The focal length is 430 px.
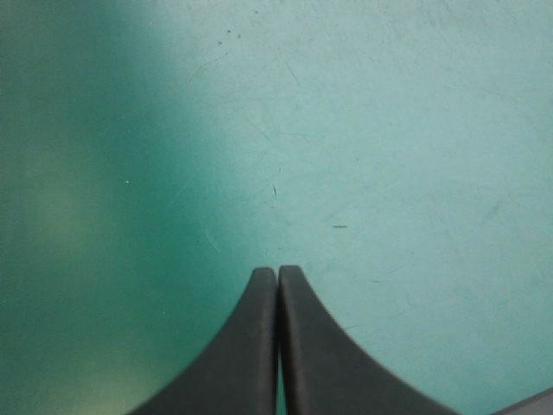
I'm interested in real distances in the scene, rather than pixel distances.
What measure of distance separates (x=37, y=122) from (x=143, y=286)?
0.160m

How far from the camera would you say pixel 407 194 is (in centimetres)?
29.5

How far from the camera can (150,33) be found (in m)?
0.363

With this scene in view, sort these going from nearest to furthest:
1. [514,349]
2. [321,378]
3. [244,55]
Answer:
[321,378]
[514,349]
[244,55]

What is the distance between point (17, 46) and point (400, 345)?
378 mm

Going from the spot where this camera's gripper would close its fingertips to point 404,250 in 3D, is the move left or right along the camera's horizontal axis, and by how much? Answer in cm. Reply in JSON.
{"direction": "right", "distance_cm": 8.5}

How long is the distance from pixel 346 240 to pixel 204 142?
0.416 feet

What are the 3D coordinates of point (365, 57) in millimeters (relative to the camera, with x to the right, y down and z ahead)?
(73, -102, 341)

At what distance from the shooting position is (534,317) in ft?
0.855

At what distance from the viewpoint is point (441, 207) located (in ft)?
0.951

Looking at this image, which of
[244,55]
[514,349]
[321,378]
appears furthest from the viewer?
[244,55]

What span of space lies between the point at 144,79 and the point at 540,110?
0.985 feet

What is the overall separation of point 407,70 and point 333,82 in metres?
0.058

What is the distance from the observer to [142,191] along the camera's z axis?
30.7 cm

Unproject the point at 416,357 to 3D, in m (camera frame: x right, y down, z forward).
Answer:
(0.085, 0.102, 0.256)

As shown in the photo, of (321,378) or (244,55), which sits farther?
(244,55)

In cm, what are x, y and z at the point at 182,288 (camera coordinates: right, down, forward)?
(-5.9, 6.7, 28.0)

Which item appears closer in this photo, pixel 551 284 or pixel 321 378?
pixel 321 378

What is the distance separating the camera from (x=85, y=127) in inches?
13.02

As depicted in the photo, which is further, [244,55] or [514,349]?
[244,55]

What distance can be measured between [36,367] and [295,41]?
29.5 cm

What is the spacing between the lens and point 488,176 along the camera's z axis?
296 mm

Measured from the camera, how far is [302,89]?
333 millimetres

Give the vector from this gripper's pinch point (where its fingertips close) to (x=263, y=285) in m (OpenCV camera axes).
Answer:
(-0.004, -0.008, -0.017)

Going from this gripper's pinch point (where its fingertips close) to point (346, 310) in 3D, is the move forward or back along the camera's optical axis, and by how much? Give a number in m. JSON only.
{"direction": "forward", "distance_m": 0.149}

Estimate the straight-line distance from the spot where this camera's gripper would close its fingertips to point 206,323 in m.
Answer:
0.166

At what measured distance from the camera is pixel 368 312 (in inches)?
10.53
